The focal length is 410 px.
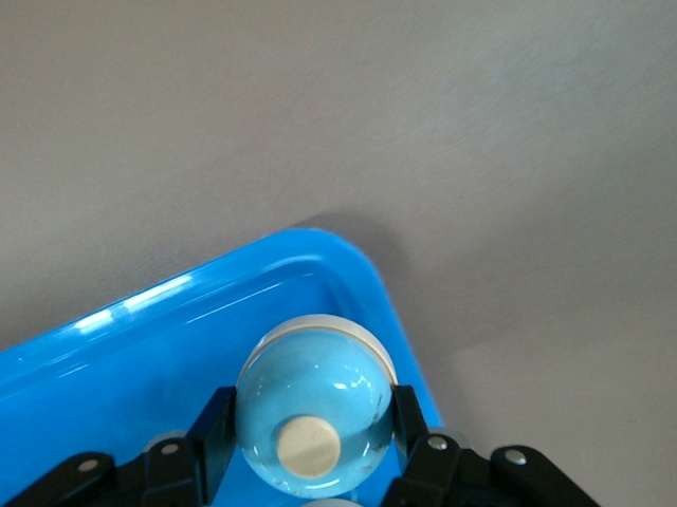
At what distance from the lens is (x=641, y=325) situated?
0.21 metres

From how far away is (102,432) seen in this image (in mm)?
218

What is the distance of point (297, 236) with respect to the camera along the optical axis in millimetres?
172

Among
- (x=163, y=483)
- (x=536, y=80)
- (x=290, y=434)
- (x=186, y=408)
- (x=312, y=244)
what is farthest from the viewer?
(x=186, y=408)

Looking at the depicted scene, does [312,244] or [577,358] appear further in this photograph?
[577,358]

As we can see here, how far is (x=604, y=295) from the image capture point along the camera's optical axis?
0.673 ft

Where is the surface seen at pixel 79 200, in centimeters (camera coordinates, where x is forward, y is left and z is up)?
(20.6, 13.2, 2.8)

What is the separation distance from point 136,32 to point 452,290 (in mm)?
199

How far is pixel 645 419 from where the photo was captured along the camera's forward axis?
21.3 cm

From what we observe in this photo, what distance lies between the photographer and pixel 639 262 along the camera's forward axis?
0.20 meters

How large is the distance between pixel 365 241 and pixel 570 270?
10.4 cm

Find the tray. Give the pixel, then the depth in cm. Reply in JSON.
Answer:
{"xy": [136, 329], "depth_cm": 19.3}

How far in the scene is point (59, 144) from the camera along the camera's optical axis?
0.20m

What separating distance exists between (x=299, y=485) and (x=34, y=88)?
0.719ft

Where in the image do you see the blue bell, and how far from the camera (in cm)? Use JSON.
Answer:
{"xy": [312, 406], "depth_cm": 12.6}

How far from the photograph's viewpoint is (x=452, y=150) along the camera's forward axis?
198 mm

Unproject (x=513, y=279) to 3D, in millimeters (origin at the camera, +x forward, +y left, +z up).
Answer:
(205, -87, -12)

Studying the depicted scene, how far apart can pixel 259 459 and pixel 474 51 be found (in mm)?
195

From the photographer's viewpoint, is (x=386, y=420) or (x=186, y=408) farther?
(x=186, y=408)
